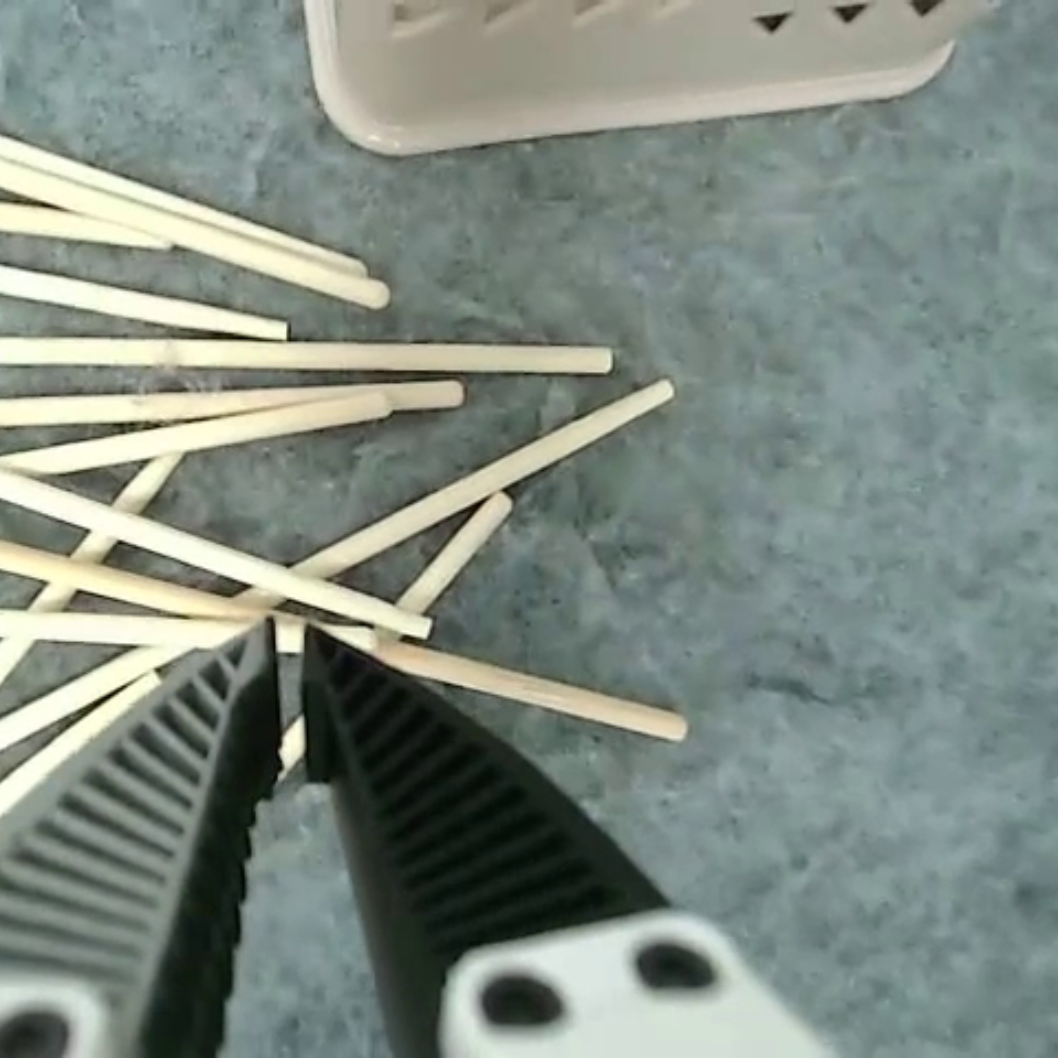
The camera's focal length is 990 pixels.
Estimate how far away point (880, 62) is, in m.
0.211
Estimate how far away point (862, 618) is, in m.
0.222
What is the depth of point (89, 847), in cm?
9.3
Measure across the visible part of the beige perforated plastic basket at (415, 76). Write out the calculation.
Real size ≈ 13.7 cm
Opposite edges: (316, 77), (933, 77)
Size in the image = 933 − 316 = 617 px
